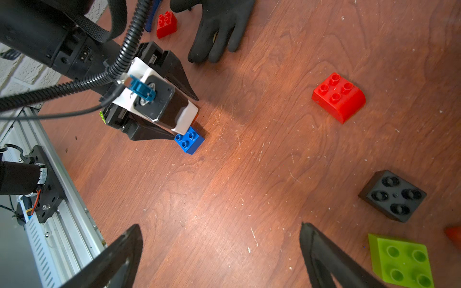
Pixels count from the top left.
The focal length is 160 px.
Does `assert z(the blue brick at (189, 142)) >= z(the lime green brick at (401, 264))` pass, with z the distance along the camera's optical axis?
Yes
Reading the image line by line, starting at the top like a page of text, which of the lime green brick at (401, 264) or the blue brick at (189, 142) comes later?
The lime green brick
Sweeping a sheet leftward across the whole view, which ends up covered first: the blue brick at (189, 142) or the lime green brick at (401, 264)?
The lime green brick
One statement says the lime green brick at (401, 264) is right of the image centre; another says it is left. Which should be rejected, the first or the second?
The second
